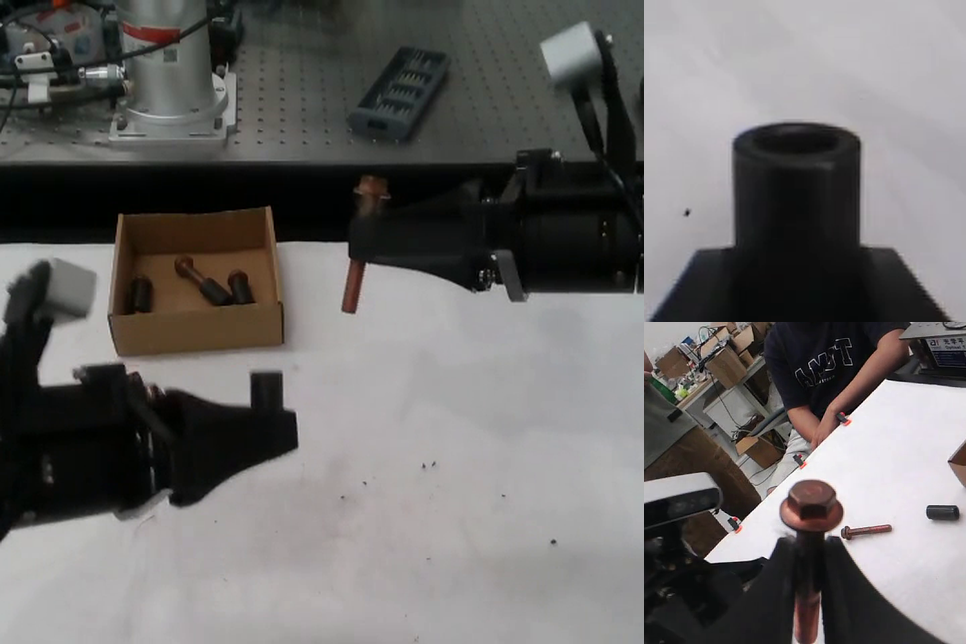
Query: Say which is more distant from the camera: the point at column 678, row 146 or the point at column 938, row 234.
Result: The point at column 938, row 234.
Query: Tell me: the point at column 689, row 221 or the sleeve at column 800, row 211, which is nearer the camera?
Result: The sleeve at column 800, row 211.
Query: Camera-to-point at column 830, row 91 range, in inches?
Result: About 21.2 inches.
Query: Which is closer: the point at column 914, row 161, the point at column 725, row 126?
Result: The point at column 725, row 126.
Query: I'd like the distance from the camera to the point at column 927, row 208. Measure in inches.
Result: About 21.0 inches.
